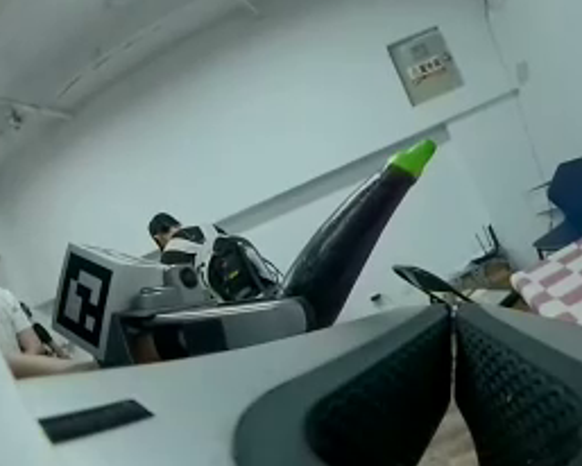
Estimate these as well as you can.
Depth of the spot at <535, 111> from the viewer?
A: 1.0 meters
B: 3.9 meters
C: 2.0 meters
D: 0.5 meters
C
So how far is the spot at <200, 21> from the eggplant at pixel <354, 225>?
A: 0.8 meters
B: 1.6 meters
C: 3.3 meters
C
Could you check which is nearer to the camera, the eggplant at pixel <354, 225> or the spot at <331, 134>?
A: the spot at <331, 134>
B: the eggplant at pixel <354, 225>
B
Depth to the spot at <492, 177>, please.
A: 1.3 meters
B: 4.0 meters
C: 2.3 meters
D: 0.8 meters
C
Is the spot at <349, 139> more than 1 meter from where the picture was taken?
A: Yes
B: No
A
